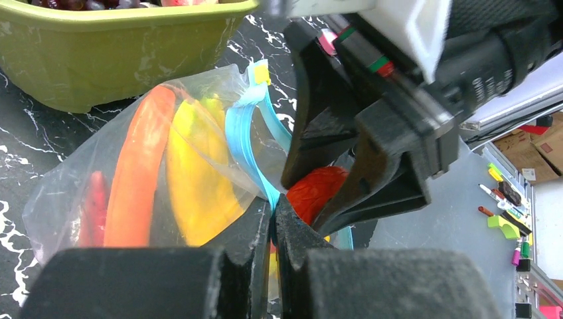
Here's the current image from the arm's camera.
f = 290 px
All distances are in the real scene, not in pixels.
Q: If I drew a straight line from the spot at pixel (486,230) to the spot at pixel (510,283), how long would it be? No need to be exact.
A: 12 cm.
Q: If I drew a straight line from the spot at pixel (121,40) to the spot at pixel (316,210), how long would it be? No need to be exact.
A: 22 cm.
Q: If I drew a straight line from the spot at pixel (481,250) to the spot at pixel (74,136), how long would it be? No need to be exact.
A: 76 cm.
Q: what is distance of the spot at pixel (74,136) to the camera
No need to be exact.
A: 32 cm.
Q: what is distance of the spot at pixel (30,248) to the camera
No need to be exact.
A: 27 cm.
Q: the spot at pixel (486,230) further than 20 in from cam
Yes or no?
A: Yes.
